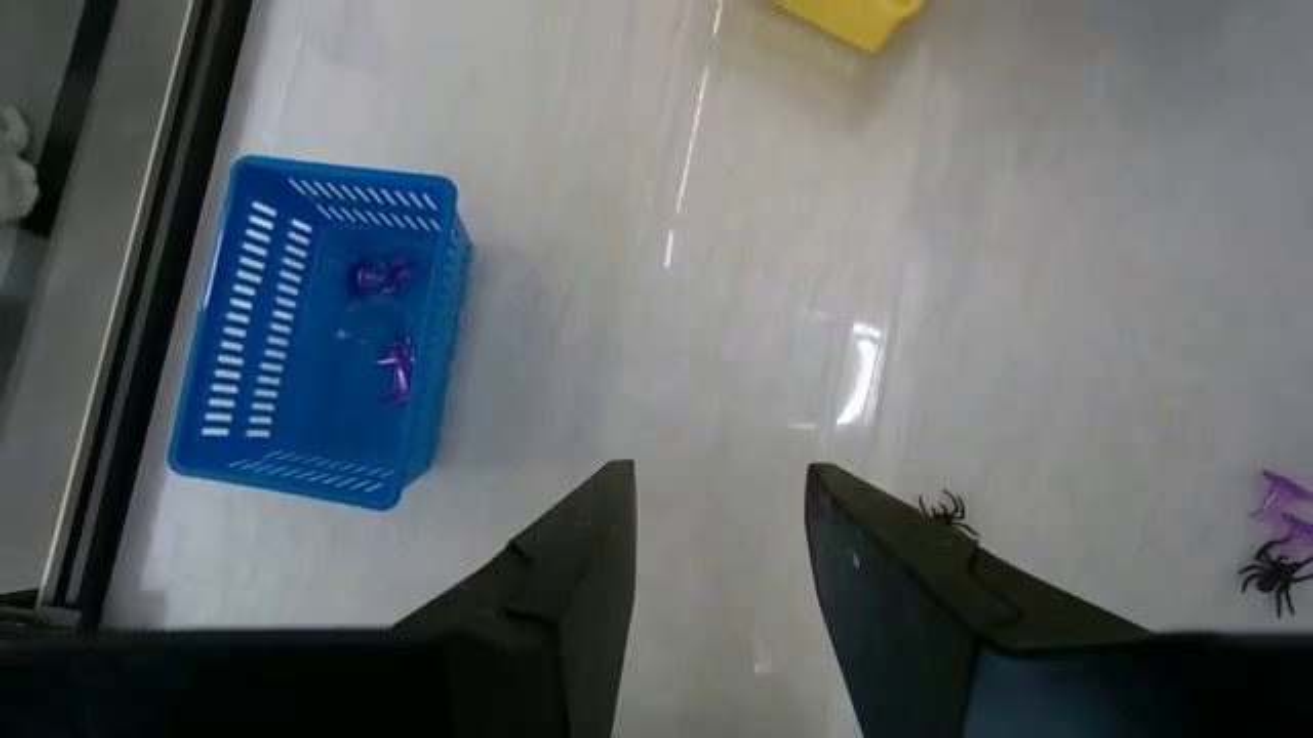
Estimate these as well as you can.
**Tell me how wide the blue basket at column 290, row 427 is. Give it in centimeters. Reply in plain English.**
The estimated width of the blue basket at column 290, row 427 is 11.4 centimeters.

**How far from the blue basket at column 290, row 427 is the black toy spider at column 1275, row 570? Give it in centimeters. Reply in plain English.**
Measured in 3D, the distance from the black toy spider at column 1275, row 570 to the blue basket at column 290, row 427 is 48.6 centimeters.

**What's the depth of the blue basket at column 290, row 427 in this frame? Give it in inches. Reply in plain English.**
Looking through the camera, the blue basket at column 290, row 427 is about 13.8 inches away.

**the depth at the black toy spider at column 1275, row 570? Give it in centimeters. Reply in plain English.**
From where the picture was taken, the black toy spider at column 1275, row 570 is about 30.4 centimeters away.

